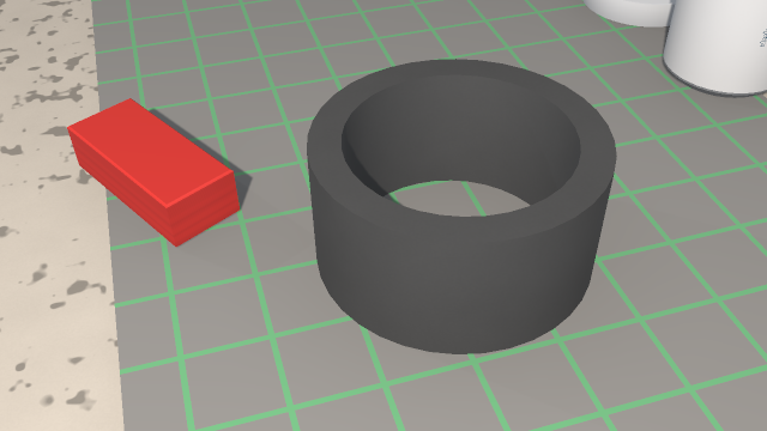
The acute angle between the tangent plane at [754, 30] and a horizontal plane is 90 deg.
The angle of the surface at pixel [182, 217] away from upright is 0 deg.
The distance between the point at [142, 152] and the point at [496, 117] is 5 inches.
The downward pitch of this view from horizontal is 41 deg.
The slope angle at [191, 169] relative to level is 0 deg.
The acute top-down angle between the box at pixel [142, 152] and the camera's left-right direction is 45 deg.
